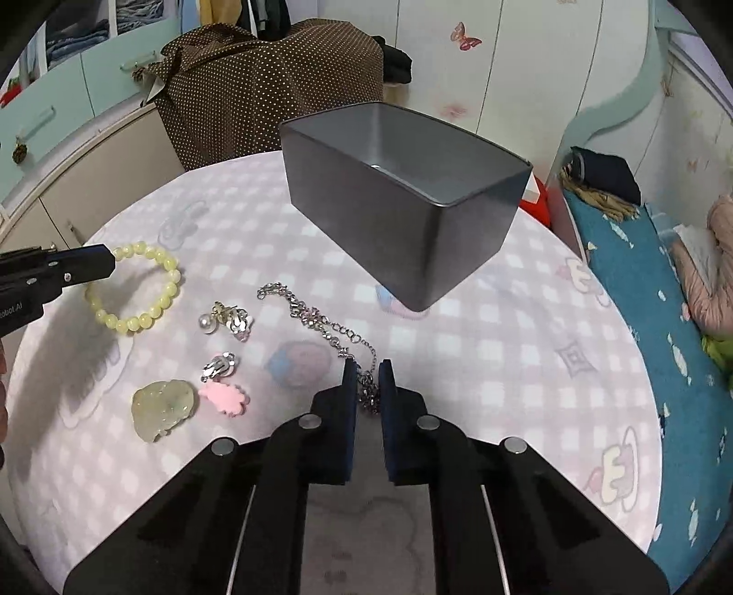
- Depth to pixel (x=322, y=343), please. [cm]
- Its depth is about 14.0 cm.
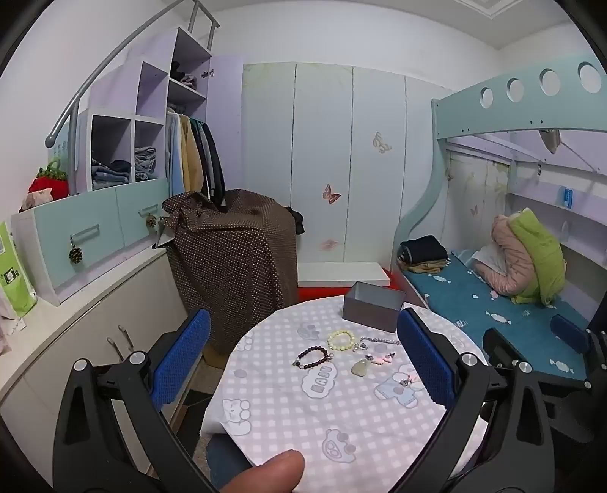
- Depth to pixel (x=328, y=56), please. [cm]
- Its depth is about 123.8 cm.
